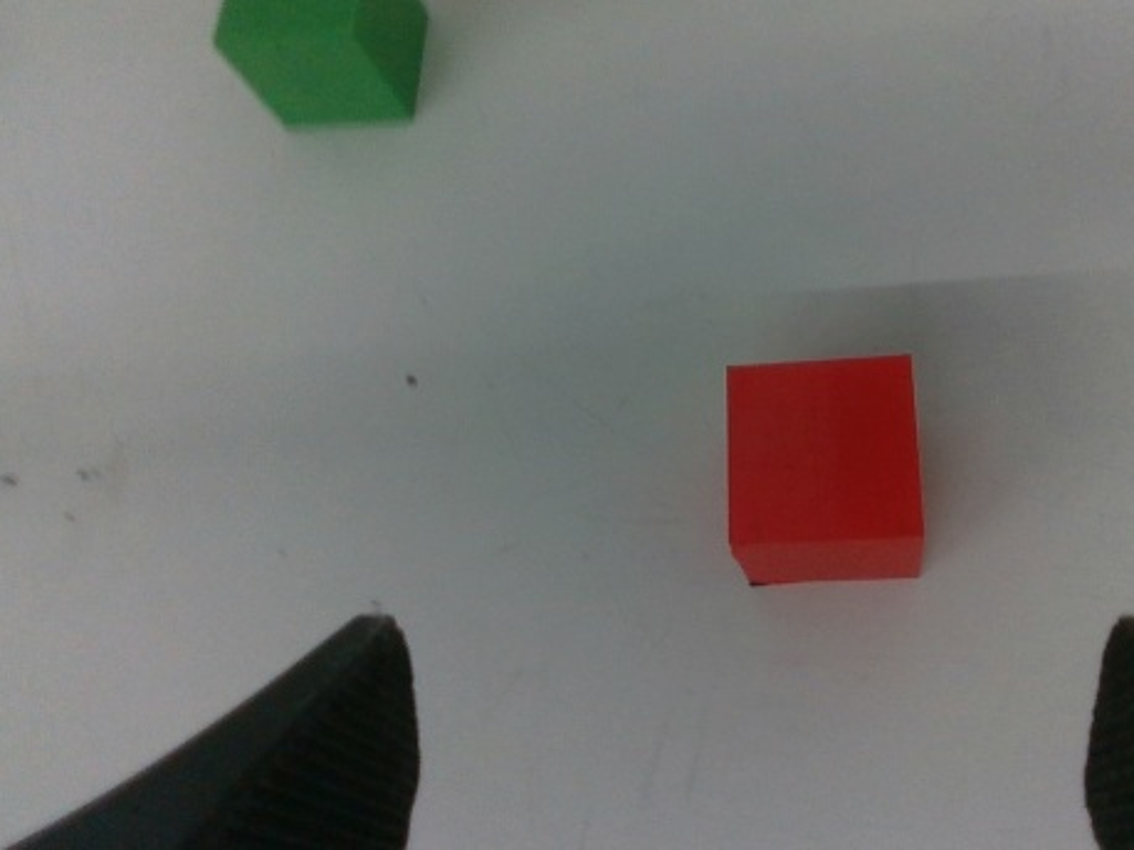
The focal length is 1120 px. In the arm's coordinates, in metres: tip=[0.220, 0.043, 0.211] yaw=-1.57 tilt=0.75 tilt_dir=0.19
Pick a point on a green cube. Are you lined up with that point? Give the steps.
Green cube: pixel (322, 30)
Going straight down, the gripper lands at: (845, 798)
Offset right in the picture ≈ -0.159 m
Offset up in the picture ≈ 0.236 m
Picture right, in the arm's axes = (cos(yaw), sin(yaw)) = (cos(-1.57), sin(-1.57)) = (0.001, -1.000)
Picture up, in the arm's axes = (-sin(yaw), cos(yaw)) = (1.000, 0.001)
Move = offset right × picture right + offset up × picture up = -0.159 × (0.001, -1.000) + 0.236 × (1.000, 0.001) = (0.236, 0.159) m
Goal = tip + move = (0.220, 0.043) + (0.236, 0.159) = (0.456, 0.202) m
Length of the move = √(0.236² + 0.159²) = 0.285 m
Lined up (within 0.02 m)? 0.285 ≥ 0.02, so no
